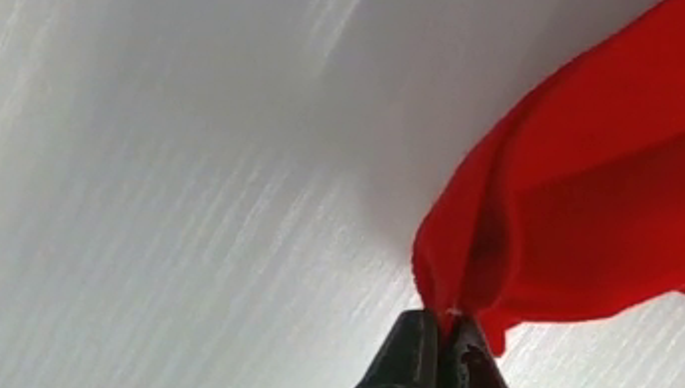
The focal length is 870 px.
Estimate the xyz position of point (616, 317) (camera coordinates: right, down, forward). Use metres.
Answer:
(0.062, 0.028, 0.189)

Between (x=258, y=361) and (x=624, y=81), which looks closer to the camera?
(x=624, y=81)

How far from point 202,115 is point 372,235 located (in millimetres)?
41

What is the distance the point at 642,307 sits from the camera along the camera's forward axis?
18.9 centimetres

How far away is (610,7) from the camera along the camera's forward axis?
0.161m

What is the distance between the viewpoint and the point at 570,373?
195 millimetres

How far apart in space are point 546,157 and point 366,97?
0.122 feet

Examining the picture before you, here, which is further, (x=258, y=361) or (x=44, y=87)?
(x=258, y=361)

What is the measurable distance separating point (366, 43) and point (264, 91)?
2.1cm

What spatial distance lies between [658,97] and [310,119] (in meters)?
0.067

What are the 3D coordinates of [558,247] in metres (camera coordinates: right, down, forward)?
(0.044, 0.011, 0.171)

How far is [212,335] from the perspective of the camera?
0.185 metres

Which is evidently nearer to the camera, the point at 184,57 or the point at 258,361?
the point at 184,57

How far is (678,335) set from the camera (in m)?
0.192

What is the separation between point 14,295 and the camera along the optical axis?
7.01 inches

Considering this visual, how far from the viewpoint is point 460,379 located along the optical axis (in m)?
0.109

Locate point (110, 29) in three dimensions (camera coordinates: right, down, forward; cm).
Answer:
(-4.0, -2.9, 15.8)

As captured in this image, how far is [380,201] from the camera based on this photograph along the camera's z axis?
0.175 m

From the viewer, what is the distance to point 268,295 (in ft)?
0.596
